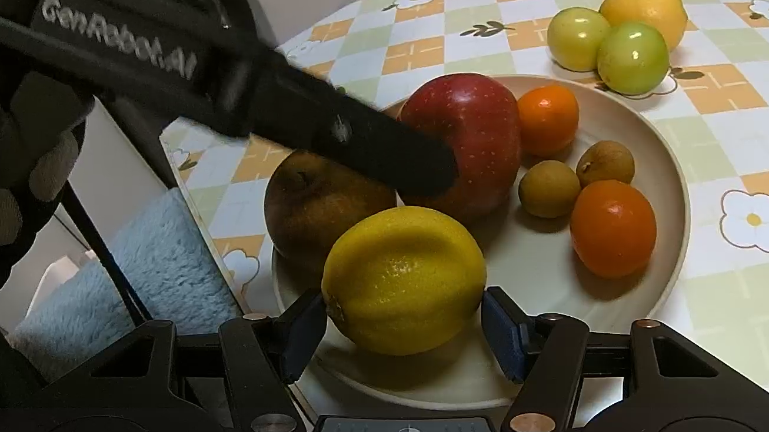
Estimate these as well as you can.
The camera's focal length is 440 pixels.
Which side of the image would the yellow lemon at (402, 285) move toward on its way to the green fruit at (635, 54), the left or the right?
Right

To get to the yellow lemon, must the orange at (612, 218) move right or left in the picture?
Left

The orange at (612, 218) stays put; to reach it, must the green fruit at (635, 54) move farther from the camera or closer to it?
Closer

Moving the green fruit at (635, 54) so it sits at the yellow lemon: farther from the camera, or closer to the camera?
Closer

